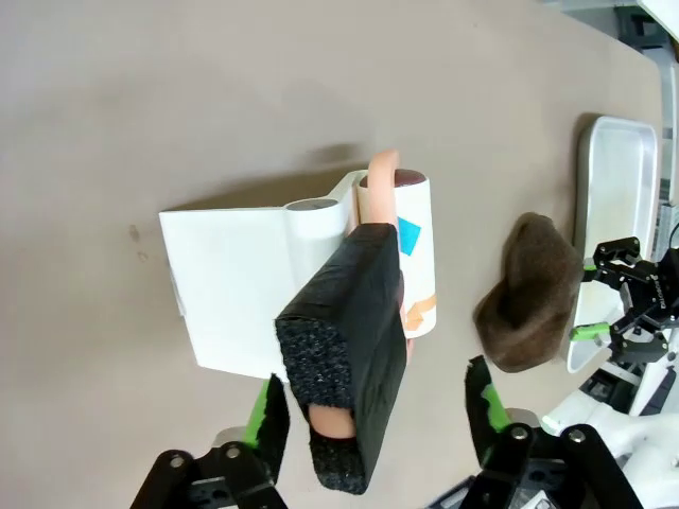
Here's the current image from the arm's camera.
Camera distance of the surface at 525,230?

35.3 cm

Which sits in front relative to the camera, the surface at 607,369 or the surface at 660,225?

the surface at 660,225

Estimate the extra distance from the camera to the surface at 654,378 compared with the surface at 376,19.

134.6 cm

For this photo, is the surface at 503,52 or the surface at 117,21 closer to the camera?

the surface at 117,21

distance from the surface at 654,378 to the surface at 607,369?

31.9 cm

